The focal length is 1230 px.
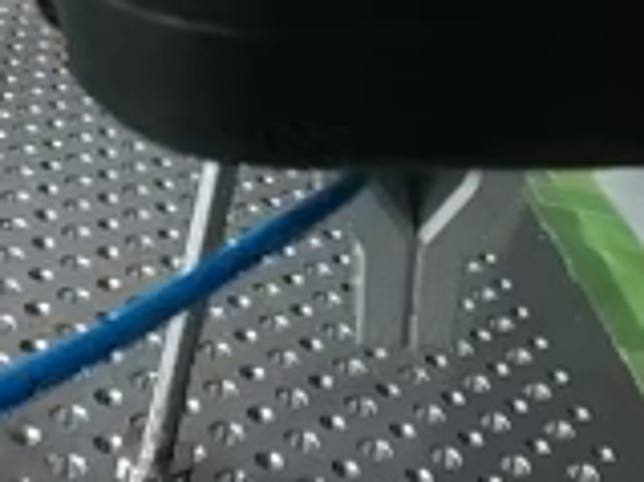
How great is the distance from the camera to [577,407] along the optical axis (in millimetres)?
369

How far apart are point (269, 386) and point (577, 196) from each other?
0.244 m

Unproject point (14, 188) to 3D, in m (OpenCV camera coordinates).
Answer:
(-0.102, -0.018, 0.410)

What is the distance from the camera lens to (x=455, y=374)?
0.369 metres

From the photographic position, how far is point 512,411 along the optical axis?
357 mm

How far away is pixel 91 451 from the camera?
0.958ft

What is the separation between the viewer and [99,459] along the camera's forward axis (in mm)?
289

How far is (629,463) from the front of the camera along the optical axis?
0.347 m

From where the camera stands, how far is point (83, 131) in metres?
0.467

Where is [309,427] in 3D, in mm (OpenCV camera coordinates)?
(-3, 49, 324)

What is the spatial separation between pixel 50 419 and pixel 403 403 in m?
0.100

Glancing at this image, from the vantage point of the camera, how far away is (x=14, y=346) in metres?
0.324

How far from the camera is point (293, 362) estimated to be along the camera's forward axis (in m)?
0.354

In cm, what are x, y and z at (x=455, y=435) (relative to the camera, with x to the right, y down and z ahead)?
(3.7, 5.4, 33.8)

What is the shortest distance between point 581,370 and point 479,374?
39 millimetres
